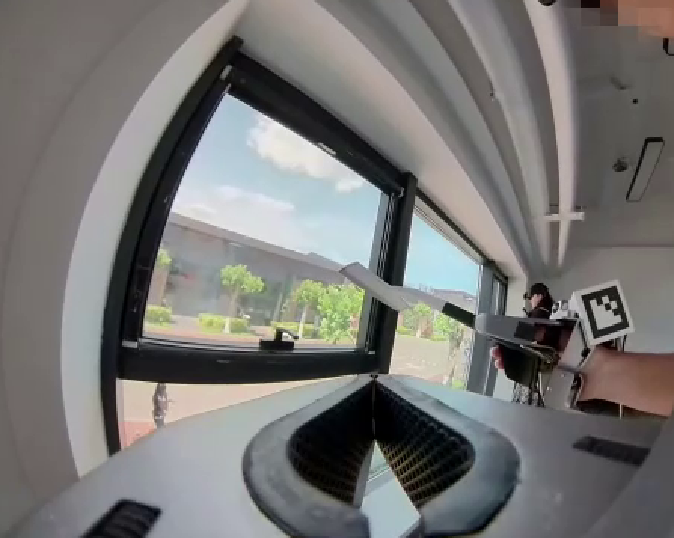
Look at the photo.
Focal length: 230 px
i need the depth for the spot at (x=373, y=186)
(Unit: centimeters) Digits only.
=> 104.7
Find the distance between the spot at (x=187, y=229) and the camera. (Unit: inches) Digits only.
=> 23.7
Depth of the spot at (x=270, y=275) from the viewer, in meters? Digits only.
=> 0.761
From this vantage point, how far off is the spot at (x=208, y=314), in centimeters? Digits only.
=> 64.0
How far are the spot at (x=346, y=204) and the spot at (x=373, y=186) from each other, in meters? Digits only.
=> 0.206
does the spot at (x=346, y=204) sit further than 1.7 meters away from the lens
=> No
